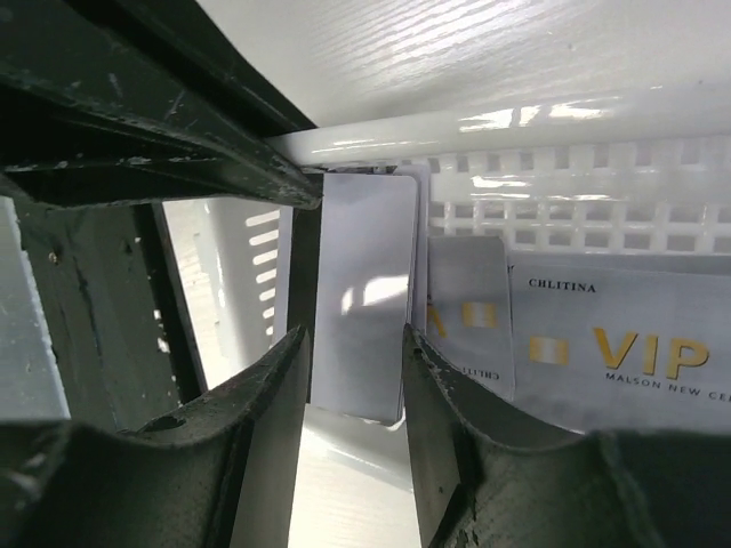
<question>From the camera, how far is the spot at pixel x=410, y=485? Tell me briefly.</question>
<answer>Approximately 7.7 inches.</answer>
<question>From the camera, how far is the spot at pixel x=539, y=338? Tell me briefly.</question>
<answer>Approximately 5.5 inches.</answer>
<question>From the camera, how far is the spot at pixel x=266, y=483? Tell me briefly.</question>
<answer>Approximately 3.1 inches.</answer>
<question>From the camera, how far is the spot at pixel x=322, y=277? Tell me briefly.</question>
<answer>Approximately 6.1 inches.</answer>
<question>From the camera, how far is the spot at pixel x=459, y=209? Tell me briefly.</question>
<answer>Approximately 5.8 inches.</answer>
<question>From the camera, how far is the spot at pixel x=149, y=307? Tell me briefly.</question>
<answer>Approximately 10.2 inches.</answer>
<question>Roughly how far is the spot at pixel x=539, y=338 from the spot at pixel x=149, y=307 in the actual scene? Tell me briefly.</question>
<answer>Estimated: 8.5 inches.</answer>
